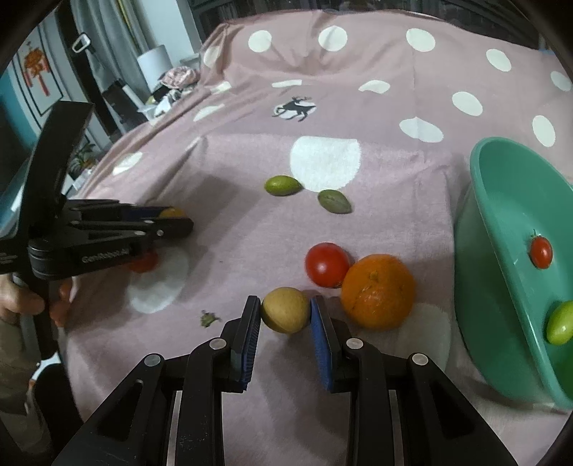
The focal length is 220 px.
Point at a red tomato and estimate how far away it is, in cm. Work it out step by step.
Pixel: (327, 264)
Edge pixels: (316, 284), (335, 245)
Size in the image = sqrt((335 - 316)**2 + (284 - 245)**2) = 43 px
True size ~ 2.8 cm
Depth = focal length * true size / size in the image = 220 * 2.8 / 43 = 14.3 cm
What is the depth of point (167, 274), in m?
0.175
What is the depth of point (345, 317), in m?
0.131
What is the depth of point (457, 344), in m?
0.091
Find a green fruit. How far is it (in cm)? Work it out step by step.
Pixel: (281, 185)
Edge pixels: (264, 185), (302, 185)
Size in the image = 302 - 264 = 38 px
True size ~ 3.5 cm
Depth = focal length * true size / size in the image = 220 * 3.5 / 38 = 20.3 cm
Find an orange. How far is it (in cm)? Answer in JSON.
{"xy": [379, 287], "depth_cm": 10.5}
